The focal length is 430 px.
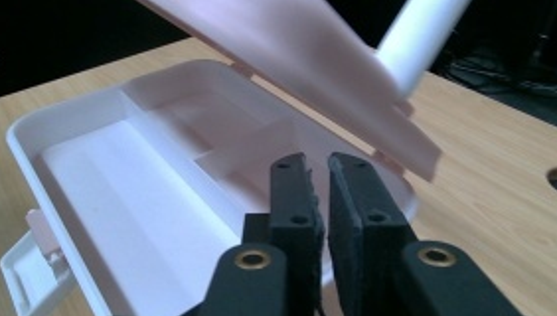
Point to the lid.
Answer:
[259, 18]

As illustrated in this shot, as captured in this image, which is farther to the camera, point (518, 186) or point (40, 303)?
point (518, 186)

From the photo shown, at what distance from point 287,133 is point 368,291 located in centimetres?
21.4

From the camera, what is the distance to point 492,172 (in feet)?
1.405

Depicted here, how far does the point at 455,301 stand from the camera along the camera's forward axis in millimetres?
58

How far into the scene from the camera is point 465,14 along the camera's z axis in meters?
1.946

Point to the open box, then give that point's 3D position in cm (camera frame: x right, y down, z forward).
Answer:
(62, 188), at (-13.3, 1.9, 26.4)

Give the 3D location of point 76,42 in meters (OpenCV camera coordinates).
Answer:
(-0.472, -0.270, 1.001)

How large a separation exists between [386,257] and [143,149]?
24.4 cm

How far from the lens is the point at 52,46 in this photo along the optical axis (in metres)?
0.973

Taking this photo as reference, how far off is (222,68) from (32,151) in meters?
0.144

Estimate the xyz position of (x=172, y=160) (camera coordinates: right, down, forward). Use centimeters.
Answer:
(-6.6, 0.2, 26.9)

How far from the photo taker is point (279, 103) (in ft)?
0.963

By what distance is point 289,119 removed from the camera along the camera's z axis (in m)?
0.285

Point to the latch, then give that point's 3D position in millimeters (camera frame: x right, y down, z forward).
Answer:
[32, 267], at (-125, 56, 217)

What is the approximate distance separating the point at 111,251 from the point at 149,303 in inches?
1.61

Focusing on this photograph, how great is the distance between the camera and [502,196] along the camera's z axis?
0.402 meters

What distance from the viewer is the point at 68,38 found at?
98.7 cm

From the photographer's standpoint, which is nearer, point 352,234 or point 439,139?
point 352,234

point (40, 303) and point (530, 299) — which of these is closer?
point (40, 303)
